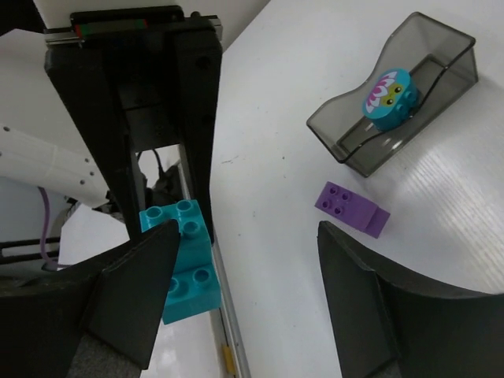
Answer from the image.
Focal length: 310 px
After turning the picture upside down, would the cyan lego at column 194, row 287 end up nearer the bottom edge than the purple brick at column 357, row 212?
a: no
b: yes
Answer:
a
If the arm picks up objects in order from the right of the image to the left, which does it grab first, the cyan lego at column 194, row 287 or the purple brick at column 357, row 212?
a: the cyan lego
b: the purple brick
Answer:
b
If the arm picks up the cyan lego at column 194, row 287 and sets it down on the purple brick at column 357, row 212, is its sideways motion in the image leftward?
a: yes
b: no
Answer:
b
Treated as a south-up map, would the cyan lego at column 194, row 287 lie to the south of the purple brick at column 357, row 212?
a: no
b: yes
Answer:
a
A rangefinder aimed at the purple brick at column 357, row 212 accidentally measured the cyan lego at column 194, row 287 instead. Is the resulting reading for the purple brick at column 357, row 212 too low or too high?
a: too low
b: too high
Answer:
a
